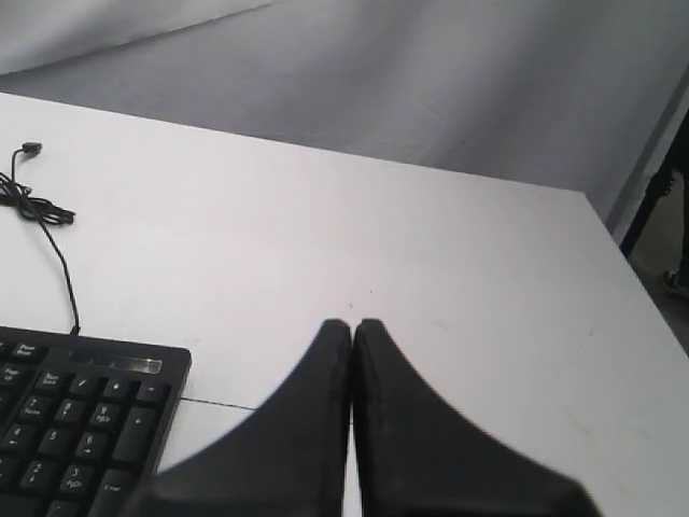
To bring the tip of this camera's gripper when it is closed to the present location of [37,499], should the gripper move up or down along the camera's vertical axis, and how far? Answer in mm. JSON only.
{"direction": "down", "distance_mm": 95}

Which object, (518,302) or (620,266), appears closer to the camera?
(518,302)

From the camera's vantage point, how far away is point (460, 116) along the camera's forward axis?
2.913 feet

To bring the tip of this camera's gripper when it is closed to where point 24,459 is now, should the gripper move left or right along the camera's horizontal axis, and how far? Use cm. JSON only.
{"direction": "left", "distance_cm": 16.6}

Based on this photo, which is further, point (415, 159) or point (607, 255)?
point (415, 159)

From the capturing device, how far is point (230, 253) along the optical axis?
48.0 centimetres

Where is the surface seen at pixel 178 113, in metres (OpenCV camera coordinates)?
(-0.296, -0.219, 0.954)

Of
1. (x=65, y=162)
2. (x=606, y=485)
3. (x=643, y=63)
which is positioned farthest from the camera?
(x=643, y=63)

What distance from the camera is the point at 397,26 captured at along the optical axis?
0.833 metres

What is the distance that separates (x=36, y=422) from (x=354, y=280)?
0.264 meters

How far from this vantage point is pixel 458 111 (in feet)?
2.901

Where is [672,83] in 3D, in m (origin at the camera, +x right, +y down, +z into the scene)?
(0.492, -0.228, 0.801)

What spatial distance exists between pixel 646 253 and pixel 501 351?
180.4cm

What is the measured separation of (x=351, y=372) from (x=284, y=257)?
394mm

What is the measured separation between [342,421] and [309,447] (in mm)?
12

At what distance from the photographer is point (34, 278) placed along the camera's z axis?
0.415 metres

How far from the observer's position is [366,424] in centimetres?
8.2

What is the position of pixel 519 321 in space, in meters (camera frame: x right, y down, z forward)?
(0.154, 0.075, 0.467)

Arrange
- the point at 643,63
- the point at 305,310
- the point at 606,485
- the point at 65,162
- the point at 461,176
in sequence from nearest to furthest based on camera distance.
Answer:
1. the point at 606,485
2. the point at 305,310
3. the point at 65,162
4. the point at 461,176
5. the point at 643,63

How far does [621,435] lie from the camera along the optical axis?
38.2 cm

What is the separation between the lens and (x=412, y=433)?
7.0cm

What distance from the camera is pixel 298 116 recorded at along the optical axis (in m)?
0.936

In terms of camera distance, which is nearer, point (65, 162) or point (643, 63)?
point (65, 162)

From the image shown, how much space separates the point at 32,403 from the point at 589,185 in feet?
2.823

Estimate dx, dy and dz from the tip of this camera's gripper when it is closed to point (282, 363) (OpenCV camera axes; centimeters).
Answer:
(-4.6, 5.9, 26.5)

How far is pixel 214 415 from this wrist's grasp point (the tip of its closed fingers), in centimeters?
25.1

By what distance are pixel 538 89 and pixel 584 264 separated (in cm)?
38.4
